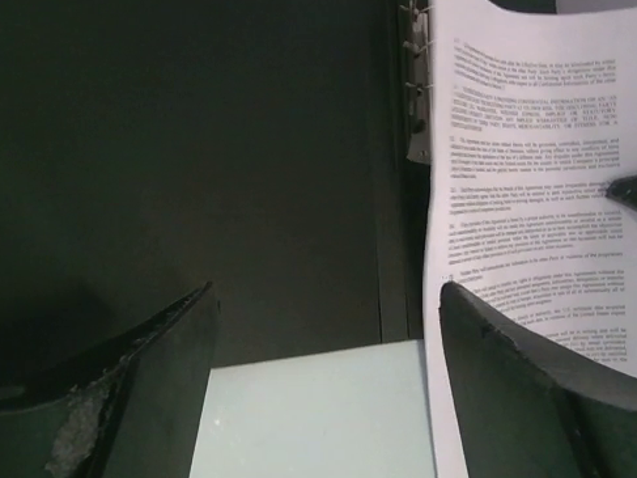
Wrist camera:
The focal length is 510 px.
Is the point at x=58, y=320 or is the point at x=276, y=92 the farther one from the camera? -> point at x=276, y=92
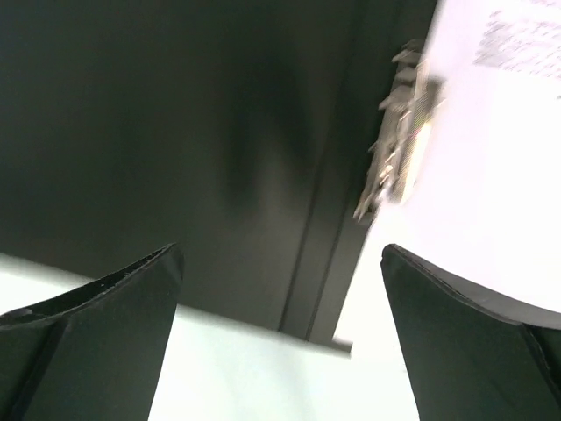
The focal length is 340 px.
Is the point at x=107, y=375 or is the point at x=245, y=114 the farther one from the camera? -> point at x=245, y=114
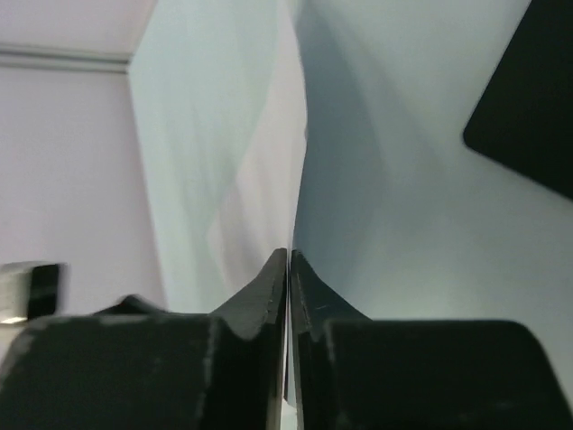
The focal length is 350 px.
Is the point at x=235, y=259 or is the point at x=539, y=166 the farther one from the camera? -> point at x=235, y=259
